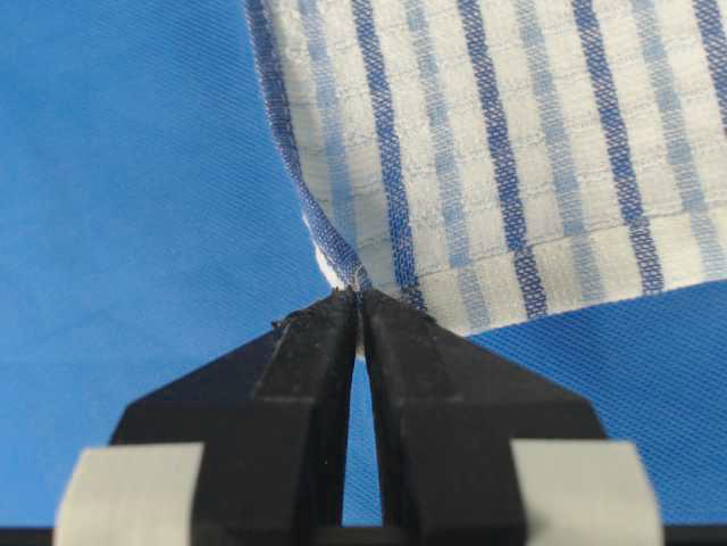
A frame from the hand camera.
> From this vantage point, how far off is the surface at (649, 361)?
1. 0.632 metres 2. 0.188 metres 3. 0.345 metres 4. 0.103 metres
2. 0.188 metres
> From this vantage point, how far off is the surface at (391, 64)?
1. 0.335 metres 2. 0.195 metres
2. 0.195 metres
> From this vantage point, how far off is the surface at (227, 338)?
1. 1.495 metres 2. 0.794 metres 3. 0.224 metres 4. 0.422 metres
3. 0.224 metres
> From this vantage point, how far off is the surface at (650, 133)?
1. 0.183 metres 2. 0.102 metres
1. 0.183 metres
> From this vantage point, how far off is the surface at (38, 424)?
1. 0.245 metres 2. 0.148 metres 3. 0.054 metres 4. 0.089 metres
1. 0.245 metres
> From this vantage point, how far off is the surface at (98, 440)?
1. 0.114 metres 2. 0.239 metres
2. 0.239 metres
